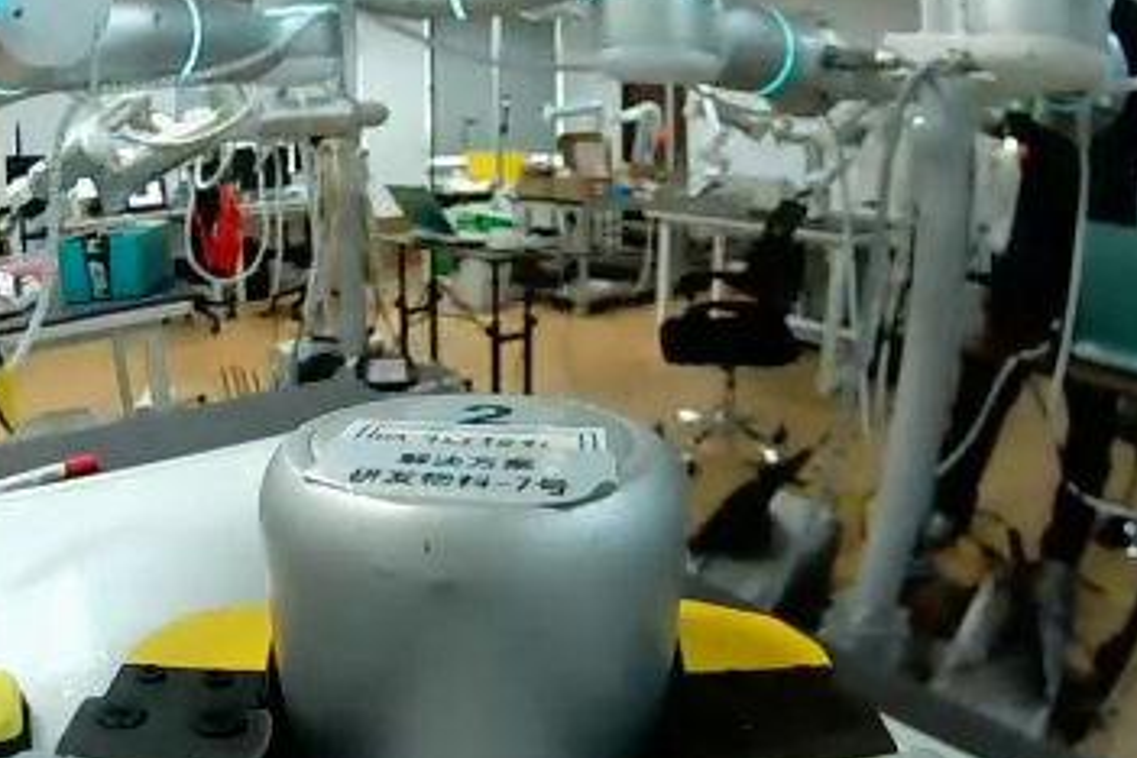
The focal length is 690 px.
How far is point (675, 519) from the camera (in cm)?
7.3
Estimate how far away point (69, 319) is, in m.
1.330
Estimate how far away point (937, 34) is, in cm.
74.1
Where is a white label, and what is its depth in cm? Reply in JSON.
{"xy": [468, 464], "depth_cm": 7.4}
